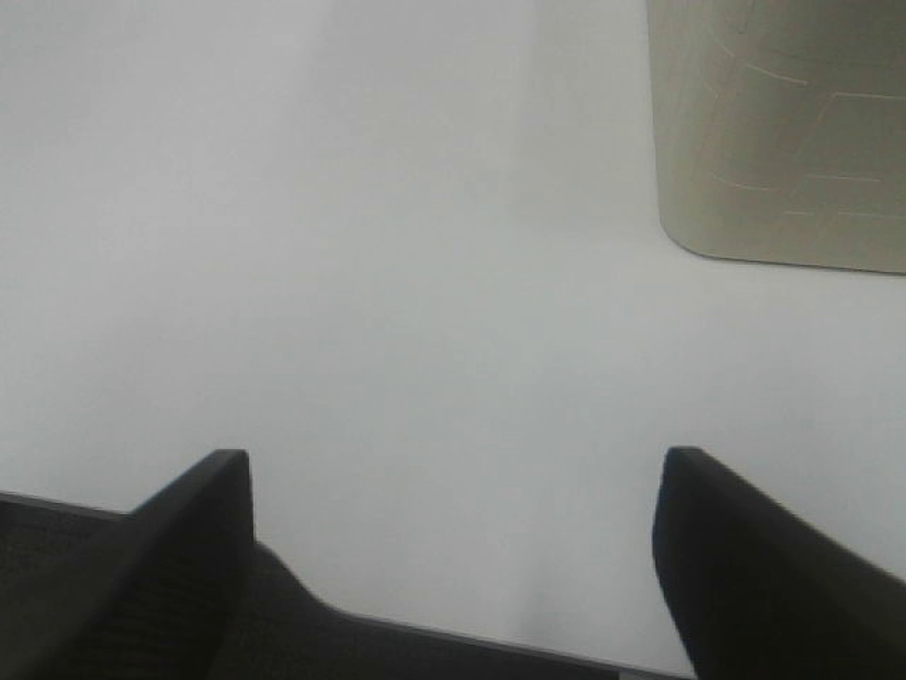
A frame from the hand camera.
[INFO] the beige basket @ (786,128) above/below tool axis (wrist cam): up by 38mm
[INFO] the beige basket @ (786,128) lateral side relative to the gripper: right
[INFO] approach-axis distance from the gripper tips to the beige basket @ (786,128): 212mm
